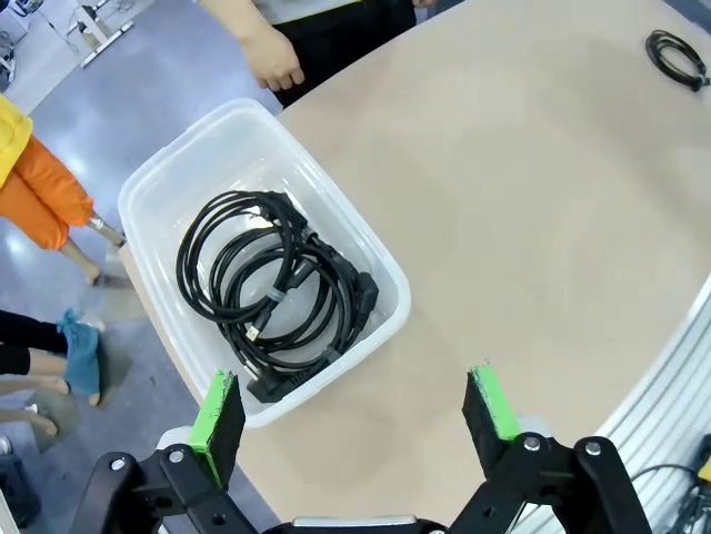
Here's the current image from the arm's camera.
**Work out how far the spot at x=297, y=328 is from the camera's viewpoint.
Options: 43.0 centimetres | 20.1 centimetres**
43.0 centimetres

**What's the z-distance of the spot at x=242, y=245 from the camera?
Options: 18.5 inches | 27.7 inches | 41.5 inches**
18.5 inches

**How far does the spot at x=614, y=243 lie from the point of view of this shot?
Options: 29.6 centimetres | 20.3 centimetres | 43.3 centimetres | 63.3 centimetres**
43.3 centimetres

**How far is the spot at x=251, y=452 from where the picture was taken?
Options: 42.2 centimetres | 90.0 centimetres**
42.2 centimetres

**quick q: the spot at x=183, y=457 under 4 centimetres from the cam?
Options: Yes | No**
No

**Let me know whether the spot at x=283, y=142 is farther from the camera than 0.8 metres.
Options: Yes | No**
No

